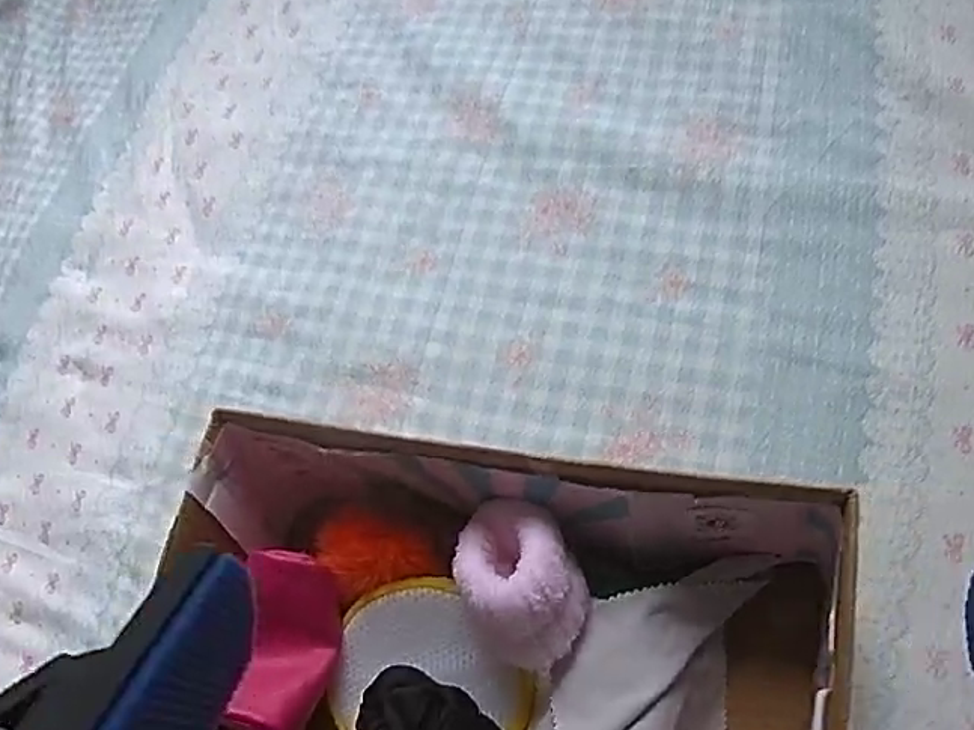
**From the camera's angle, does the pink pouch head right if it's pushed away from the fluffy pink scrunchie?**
no

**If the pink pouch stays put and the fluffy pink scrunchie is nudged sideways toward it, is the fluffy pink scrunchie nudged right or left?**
left

